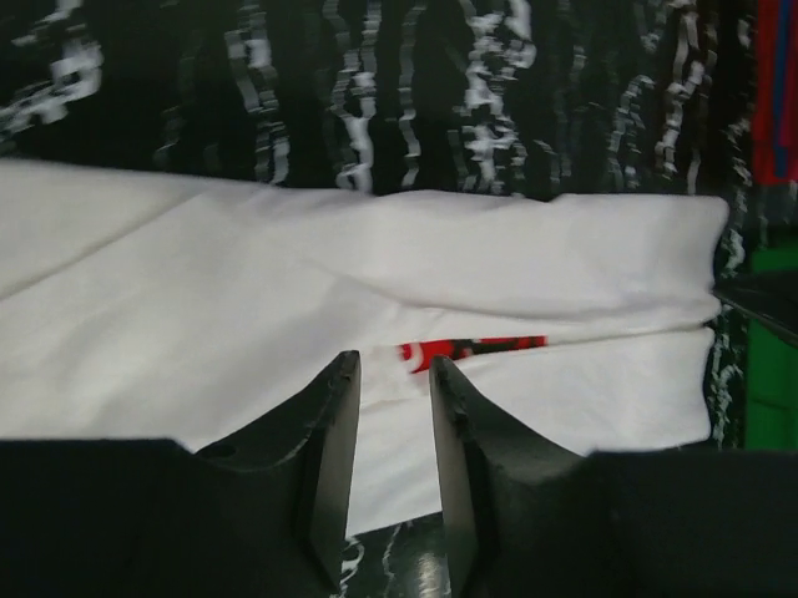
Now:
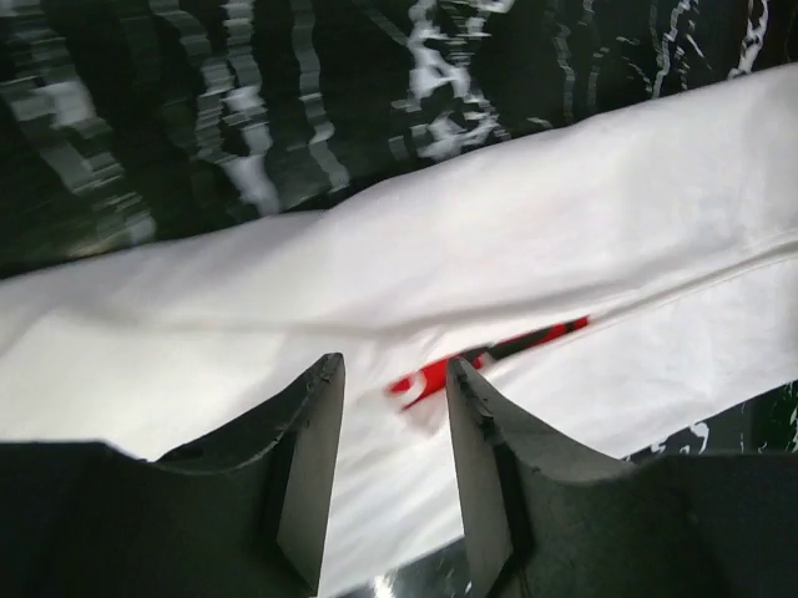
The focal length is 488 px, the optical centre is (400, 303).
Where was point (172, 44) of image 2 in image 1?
[330, 34]
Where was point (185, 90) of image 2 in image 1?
[331, 64]
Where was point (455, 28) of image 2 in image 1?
[496, 70]
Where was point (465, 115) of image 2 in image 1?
[497, 127]
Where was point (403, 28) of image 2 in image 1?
[465, 60]
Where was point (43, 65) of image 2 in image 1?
[252, 27]
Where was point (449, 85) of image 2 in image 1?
[488, 105]
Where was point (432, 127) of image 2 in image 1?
[475, 130]
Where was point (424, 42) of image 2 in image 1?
[477, 73]
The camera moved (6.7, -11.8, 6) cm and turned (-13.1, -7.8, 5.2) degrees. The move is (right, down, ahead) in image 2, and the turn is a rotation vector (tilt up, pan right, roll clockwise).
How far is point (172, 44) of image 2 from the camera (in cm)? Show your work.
Same point in image 1: (330, 34)
Lens distortion: small
Corrected for the turn = (330, 34) rotated by (13.1, 7.8, -5.2) degrees = (357, -124)
Disparity in x = 357 - 172 = 185 px
Pixels from centre = 357 - 400 = -43 px
Depth = (focal length * move right - pixels from centre * move ahead) / disparity = (488 * 6.7 - (-43) * 6) / 185 = (3269.6 - (-258)) / 185 = 3527.6 / 185 = 19.1 cm
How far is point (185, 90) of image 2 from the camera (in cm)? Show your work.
Same point in image 1: (331, 64)
Lens distortion: small
Corrected for the turn = (331, 64) rotated by (13.1, 7.8, -5.2) degrees = (363, -84)
Disparity in x = 363 - 185 = 178 px
Pixels from centre = 363 - 400 = -37 px
Depth = (focal length * move right - pixels from centre * move ahead) / disparity = (488 * 6.7 - (-37) * 6) / 178 = (3269.6 - (-222)) / 178 = 3491.6 / 178 = 19.6 cm
